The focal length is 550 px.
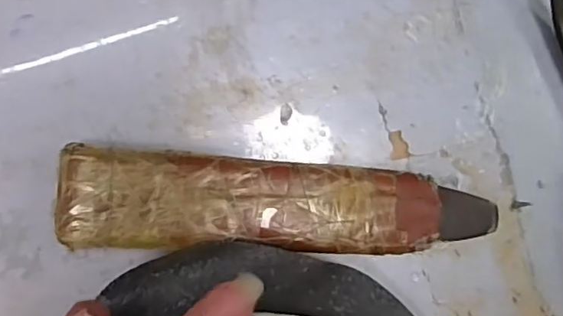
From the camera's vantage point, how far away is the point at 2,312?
0.714 feet

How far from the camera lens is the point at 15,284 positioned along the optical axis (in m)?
0.22

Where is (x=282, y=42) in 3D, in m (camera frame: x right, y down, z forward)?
(0.000, -0.050, 0.244)

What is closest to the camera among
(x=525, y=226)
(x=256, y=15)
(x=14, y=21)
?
(x=14, y=21)

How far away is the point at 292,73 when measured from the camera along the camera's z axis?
0.24 metres

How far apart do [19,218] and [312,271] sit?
0.12 meters

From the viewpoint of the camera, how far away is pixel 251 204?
224 millimetres

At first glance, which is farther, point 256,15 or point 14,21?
point 256,15

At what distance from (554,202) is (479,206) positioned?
45 mm

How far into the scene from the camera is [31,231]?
224mm

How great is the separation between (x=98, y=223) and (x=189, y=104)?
0.206 ft

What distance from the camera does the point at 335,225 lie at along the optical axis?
0.23 meters

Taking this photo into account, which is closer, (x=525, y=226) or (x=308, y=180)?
(x=308, y=180)

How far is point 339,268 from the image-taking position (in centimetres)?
23.3

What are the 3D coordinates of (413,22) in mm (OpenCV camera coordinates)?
(59, -61, 259)

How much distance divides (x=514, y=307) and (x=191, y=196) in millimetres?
164

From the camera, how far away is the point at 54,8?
22.3 cm

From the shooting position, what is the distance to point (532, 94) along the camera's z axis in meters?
0.27

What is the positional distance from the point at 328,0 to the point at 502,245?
5.55 inches

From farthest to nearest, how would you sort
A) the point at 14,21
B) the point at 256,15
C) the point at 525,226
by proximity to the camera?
the point at 525,226, the point at 256,15, the point at 14,21

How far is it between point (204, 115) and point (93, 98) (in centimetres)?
4.7

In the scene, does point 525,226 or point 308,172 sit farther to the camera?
point 525,226

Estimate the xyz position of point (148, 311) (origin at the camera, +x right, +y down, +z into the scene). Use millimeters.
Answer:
(-51, 59, 206)
